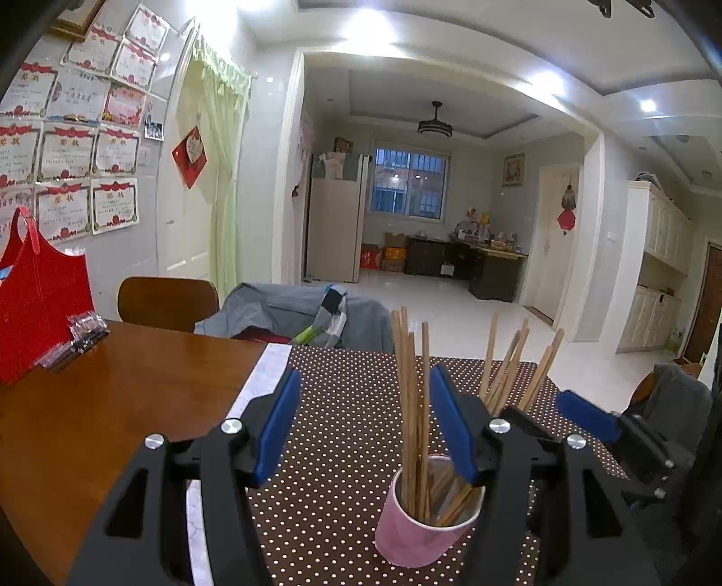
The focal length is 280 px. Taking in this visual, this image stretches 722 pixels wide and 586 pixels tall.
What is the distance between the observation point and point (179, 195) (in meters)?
1.304

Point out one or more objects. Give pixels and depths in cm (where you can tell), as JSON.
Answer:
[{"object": "small packet", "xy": [81, 333]}, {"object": "pink paper cup", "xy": [420, 528], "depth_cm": 14.9}, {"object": "red bag", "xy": [38, 297]}, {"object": "wooden chair", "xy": [166, 302], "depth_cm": 71.7}, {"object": "wooden table", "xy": [113, 405]}, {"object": "brown polka-dot placemat", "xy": [342, 432], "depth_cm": 36.8}]

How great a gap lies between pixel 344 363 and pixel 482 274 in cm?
336.8

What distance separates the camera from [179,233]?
54.39 inches

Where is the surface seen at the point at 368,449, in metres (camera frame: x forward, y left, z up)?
(0.341, -0.007, -0.202)

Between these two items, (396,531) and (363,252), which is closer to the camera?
(396,531)

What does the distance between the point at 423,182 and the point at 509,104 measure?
212.0 cm

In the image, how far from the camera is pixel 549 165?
2.662 m

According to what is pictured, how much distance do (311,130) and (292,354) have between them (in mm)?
3171

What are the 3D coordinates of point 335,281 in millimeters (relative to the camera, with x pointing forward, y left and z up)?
(3729, 379, 273)

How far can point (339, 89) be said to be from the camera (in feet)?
8.579

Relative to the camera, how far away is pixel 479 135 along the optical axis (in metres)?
3.646

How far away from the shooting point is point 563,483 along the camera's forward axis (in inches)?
1.92

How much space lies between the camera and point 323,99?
293.2 centimetres

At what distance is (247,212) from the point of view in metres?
1.987

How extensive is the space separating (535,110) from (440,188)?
246.7 cm

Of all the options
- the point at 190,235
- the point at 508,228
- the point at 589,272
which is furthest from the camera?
the point at 508,228

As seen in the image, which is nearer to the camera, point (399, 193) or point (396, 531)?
point (396, 531)
